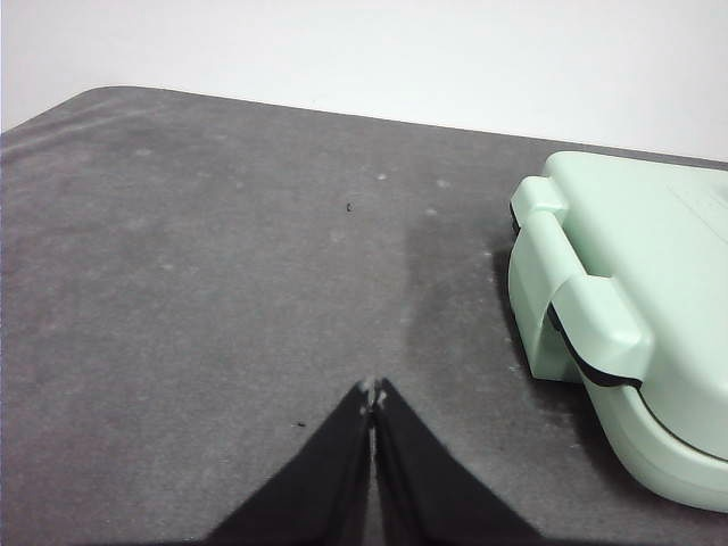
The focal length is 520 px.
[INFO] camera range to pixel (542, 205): 33 centimetres.
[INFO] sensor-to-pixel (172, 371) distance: 27 centimetres.
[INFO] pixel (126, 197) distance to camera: 42 centimetres.
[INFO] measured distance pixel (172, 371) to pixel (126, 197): 21 centimetres.
